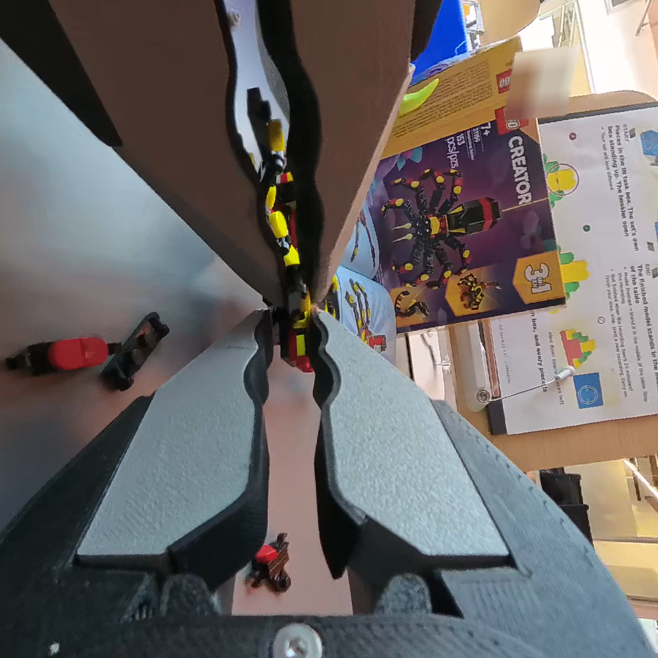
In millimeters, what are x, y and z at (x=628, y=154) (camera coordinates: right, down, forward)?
(277, -161, 441)

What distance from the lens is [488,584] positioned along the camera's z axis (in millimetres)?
61

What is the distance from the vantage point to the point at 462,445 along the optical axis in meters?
0.085

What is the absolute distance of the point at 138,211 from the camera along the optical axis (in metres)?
0.147

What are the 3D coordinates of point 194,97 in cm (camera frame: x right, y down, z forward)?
(-2.5, -4.2, 7.9)

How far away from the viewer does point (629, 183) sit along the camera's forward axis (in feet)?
1.432

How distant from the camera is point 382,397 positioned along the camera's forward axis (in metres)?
0.096

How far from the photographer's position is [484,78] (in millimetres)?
347

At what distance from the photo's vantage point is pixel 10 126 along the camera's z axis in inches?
4.35

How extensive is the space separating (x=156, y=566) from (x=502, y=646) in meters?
0.047

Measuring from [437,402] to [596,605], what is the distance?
0.045 m

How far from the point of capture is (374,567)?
68 mm

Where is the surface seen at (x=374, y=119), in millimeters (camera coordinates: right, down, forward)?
(9, -43, 94)

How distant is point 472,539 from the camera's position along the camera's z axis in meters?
0.067
